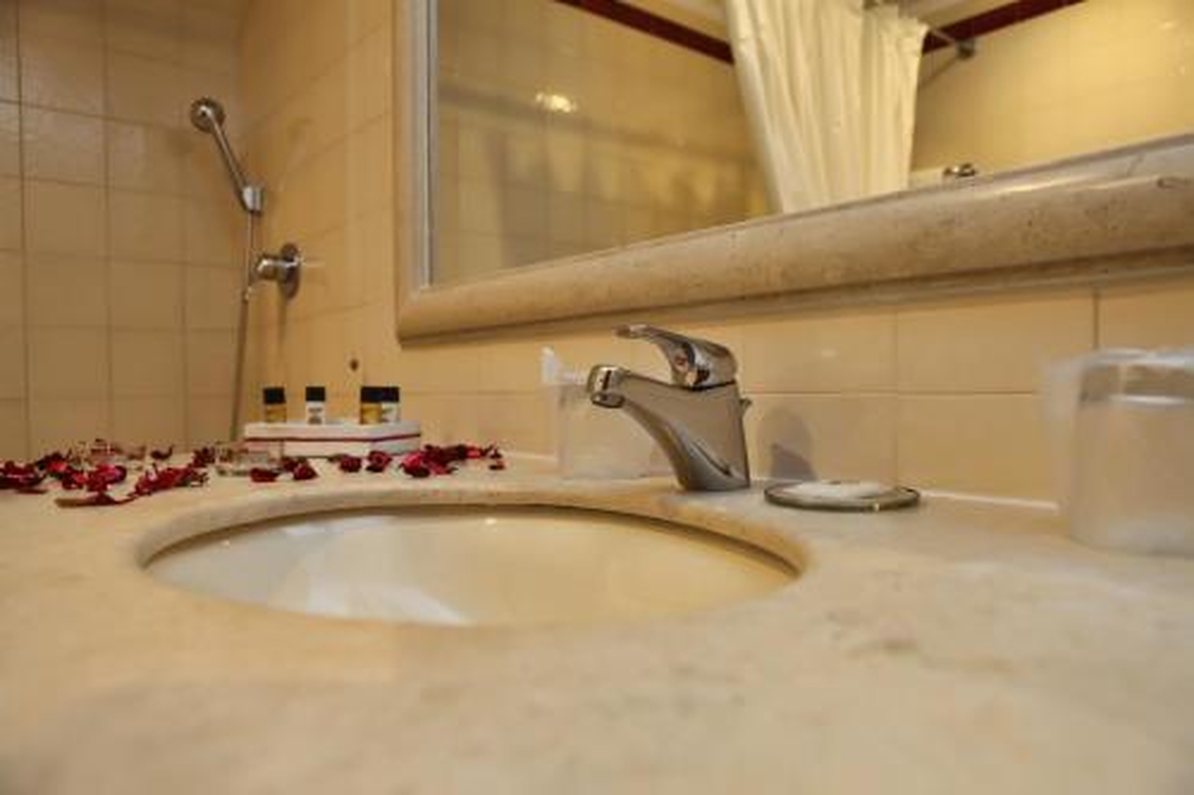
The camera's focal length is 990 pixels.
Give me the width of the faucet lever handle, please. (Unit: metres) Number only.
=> 0.037
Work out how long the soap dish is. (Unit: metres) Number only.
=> 0.099
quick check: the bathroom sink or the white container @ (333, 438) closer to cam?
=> bathroom sink
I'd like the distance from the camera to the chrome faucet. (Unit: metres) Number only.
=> 0.705
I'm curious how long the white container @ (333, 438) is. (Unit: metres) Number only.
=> 0.181
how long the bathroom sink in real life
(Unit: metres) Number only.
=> 0.465
